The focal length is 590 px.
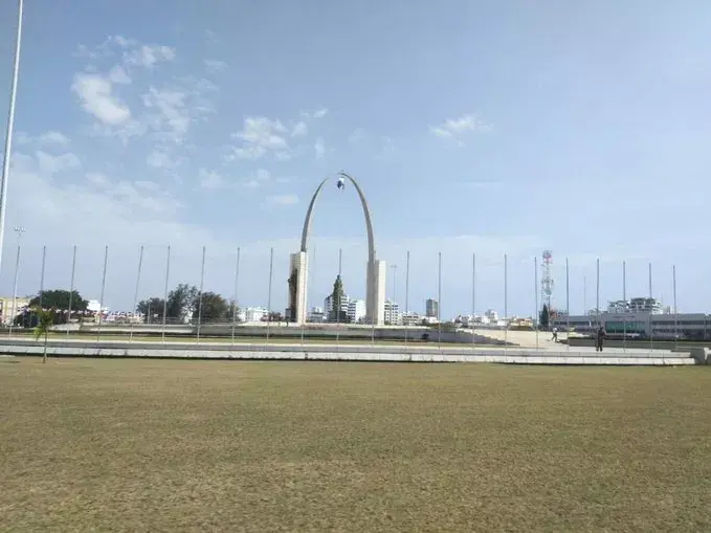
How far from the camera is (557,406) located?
1245cm

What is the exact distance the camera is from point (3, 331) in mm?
52406

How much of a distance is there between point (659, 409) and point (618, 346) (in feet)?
108

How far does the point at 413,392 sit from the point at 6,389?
940 centimetres

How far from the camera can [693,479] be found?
21.9 ft

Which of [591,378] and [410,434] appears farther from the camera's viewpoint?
[591,378]

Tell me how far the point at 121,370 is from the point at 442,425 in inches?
507

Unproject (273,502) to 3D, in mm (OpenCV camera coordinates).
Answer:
(-764, 2204, 5512)

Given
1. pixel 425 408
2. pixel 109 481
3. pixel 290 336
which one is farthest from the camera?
pixel 290 336

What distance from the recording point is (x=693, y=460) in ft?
25.0

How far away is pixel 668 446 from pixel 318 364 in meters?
16.3

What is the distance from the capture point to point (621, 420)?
10.7 meters

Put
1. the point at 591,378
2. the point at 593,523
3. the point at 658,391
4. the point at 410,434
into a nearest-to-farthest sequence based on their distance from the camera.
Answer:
the point at 593,523 → the point at 410,434 → the point at 658,391 → the point at 591,378

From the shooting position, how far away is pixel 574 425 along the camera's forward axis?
33.0 feet

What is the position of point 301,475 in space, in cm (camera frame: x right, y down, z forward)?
(-60, 229, 645)

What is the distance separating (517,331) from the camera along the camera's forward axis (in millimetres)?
59594

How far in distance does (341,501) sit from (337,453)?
1.93 metres

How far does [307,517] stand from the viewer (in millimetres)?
5105

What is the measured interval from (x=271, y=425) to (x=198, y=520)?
441cm

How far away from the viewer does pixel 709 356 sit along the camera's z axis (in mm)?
30500

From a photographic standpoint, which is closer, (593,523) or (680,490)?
(593,523)

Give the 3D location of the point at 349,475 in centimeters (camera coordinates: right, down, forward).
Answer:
(-7, 230, 648)
